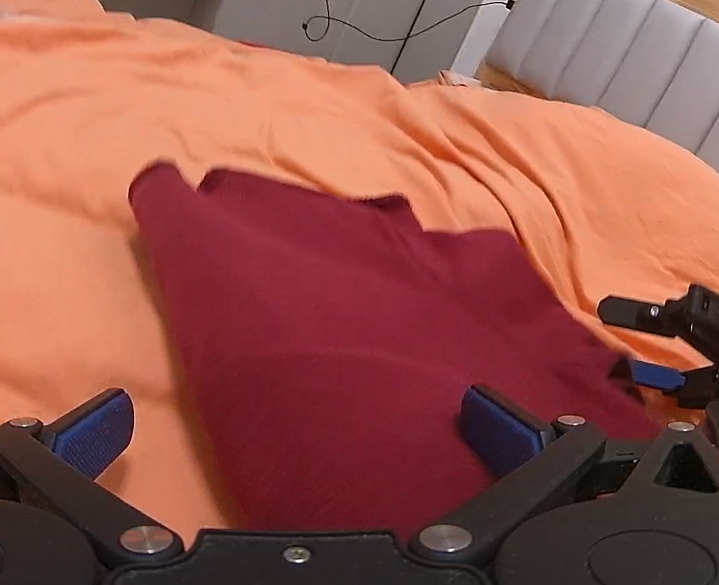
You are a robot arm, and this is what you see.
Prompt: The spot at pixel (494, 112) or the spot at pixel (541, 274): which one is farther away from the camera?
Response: the spot at pixel (494, 112)

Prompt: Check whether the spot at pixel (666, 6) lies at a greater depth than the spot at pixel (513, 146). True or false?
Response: true

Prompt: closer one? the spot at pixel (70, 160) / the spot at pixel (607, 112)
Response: the spot at pixel (70, 160)

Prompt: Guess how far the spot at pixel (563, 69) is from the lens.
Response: 1.310 m

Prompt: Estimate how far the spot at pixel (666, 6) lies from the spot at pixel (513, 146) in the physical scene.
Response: 0.974 m

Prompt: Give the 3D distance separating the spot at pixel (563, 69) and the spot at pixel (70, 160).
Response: 1.421 m

